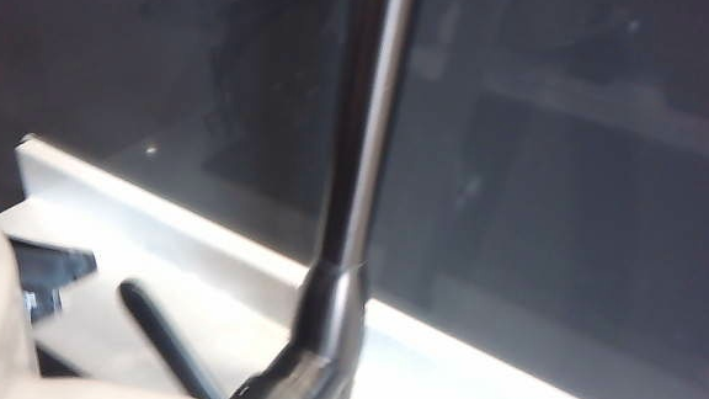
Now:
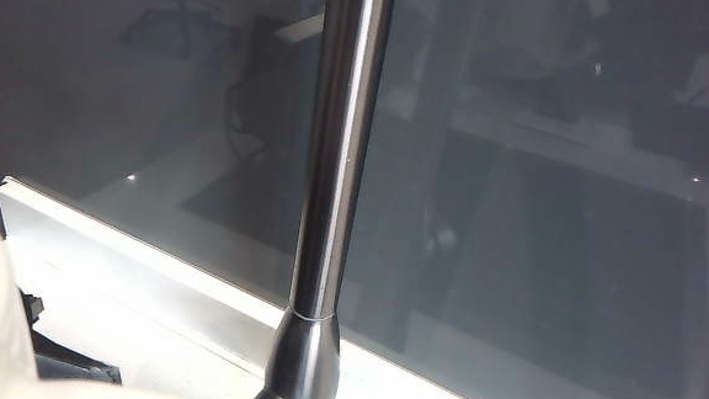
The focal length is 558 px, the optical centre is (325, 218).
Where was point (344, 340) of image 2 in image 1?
[370, 296]
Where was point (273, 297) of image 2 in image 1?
[296, 254]
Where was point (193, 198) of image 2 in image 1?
[214, 159]
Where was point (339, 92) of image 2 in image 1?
[371, 36]
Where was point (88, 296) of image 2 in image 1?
[111, 256]
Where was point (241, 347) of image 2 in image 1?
[264, 305]
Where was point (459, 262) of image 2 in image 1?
[490, 220]
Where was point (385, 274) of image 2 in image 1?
[413, 232]
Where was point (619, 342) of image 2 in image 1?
[657, 301]
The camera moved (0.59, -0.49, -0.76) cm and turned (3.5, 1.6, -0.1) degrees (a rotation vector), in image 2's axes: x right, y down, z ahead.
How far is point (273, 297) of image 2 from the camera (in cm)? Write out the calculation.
Match in image 1: (296, 254)
Lens distortion: small
Corrected for the turn = (296, 254) rotated by (-3.5, -1.6, 0.1) degrees = (280, 288)
Parallax in y = 288 - 297 = -9 px, too small to triangulate
Depth by eye ≈ 39.8 cm
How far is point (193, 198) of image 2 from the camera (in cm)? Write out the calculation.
Match in image 1: (214, 159)
Lens distortion: small
Corrected for the turn = (214, 159) rotated by (-3.5, -1.6, 0.1) degrees = (198, 193)
Parallax in x = 198 - 193 = 5 px, too small to triangulate
Depth by eye ≈ 38.1 cm
